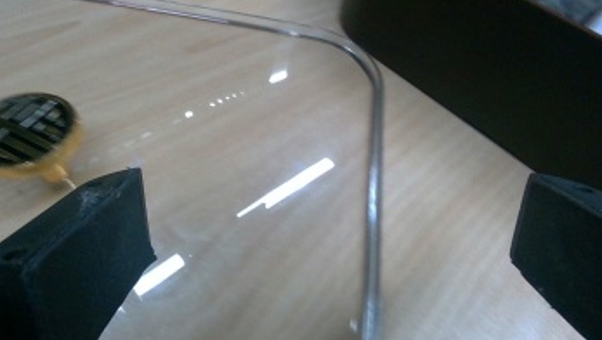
In camera coordinates, pixel 134,16 has a depth of 8.4 inches.
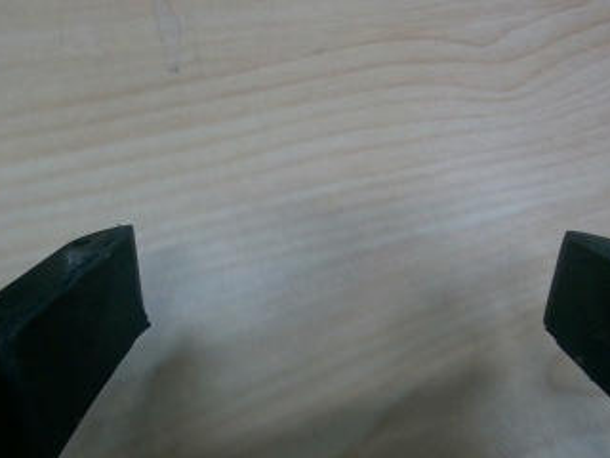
In camera coordinates, pixel 408,231 has a depth of 4.9 inches.
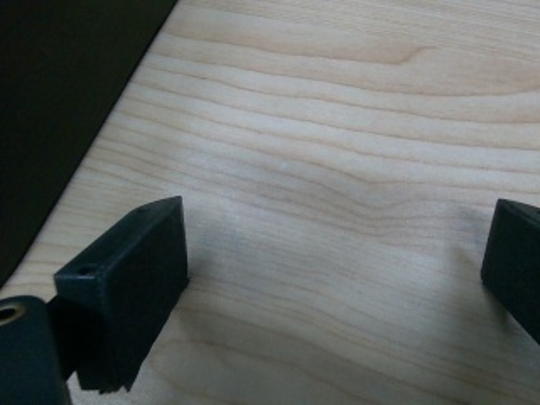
In camera coordinates, pixel 503,53 has a depth of 5.2 inches.
